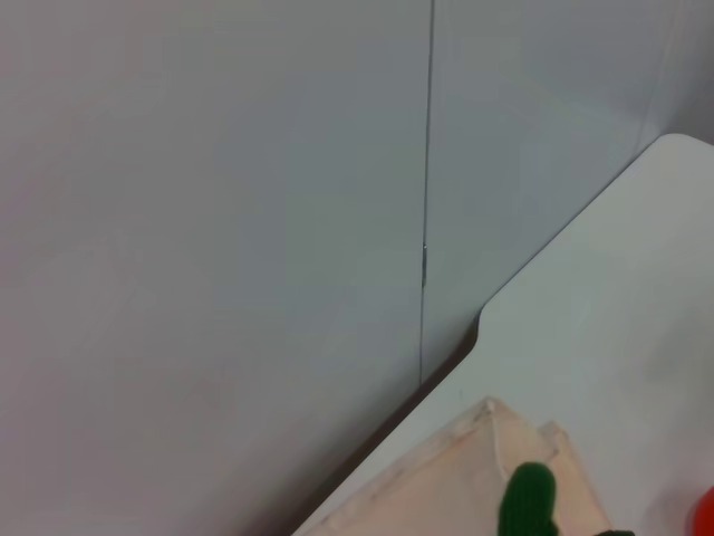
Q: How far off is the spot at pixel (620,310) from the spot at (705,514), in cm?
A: 20.5 cm.
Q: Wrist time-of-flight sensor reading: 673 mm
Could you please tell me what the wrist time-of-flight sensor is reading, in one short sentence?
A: The wrist time-of-flight sensor is reading 673 mm.
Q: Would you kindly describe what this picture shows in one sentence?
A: The picture shows a tilted view of a white surface beside plain grey panels with a thin vertical seam, with a pale pinkish-beige item, a dark green rounded object and part of a red object near the bottom.
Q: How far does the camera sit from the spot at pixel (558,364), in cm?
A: 61.6 cm.
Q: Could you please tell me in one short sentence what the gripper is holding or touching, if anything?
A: I can't see the gripper clearly enough to tell whether it is holding or touching anything.
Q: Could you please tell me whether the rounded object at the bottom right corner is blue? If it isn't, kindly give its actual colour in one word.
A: Red
